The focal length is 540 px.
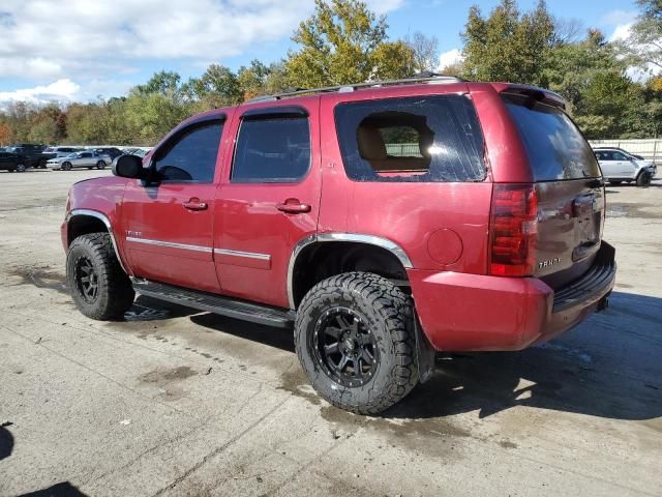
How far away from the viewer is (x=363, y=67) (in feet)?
127

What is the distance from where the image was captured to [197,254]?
409cm

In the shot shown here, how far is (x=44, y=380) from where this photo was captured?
381 cm

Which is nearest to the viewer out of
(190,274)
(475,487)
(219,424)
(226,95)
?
(475,487)

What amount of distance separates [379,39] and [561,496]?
4014cm

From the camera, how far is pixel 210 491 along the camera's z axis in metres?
2.56

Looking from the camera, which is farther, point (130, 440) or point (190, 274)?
point (190, 274)

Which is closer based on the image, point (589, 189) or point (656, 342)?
point (589, 189)

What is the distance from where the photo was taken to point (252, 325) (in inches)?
197

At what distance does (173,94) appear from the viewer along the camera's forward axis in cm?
7725

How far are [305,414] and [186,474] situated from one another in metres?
0.83

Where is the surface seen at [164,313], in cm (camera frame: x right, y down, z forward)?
(-168, 65, 547)

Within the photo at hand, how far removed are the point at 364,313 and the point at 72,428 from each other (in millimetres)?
1824

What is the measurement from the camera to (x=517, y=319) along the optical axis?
271 cm

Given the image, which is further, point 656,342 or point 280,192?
point 656,342

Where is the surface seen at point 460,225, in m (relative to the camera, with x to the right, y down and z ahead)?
(0.67, -0.12, 2.79)

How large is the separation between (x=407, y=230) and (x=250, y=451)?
146 cm

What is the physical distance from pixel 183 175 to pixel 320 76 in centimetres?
3684

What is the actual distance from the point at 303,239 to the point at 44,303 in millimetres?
3824

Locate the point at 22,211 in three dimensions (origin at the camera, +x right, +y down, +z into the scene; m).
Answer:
(-8.15, -0.97, 14.27)

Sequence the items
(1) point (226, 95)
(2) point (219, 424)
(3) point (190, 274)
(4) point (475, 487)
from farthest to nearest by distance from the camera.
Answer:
(1) point (226, 95) > (3) point (190, 274) > (2) point (219, 424) > (4) point (475, 487)

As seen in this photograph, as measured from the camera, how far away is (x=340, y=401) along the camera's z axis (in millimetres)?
3283

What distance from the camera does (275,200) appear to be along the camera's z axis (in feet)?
11.6
